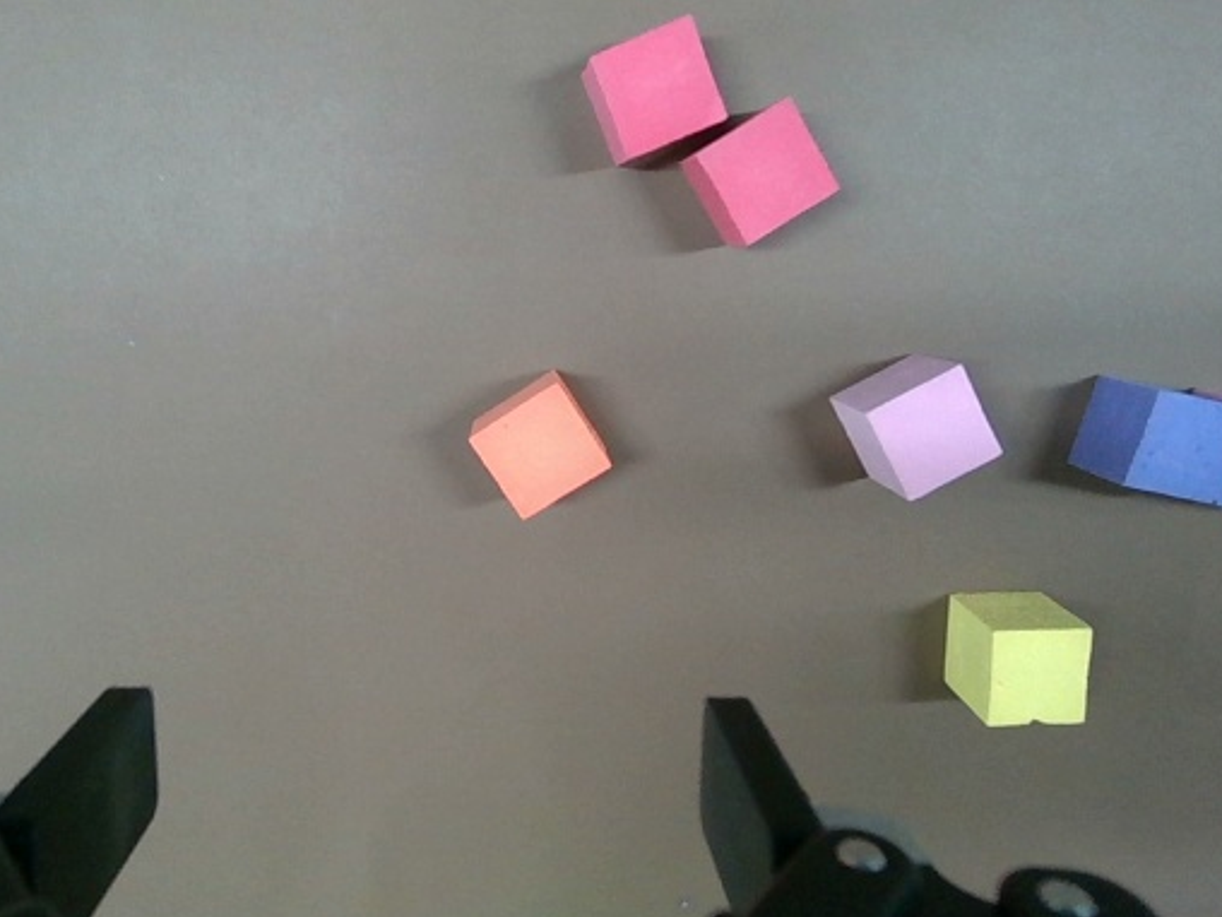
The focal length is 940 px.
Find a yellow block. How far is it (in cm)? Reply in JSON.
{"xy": [1018, 653], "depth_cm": 55.6}
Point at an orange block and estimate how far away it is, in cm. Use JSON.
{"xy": [537, 441], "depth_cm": 54.2}
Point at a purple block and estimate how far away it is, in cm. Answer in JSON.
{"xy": [917, 424], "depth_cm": 53.2}
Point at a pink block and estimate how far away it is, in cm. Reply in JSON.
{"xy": [655, 95], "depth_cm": 51.0}
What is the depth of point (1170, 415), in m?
0.531
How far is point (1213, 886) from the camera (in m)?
0.640
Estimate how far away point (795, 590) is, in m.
0.616
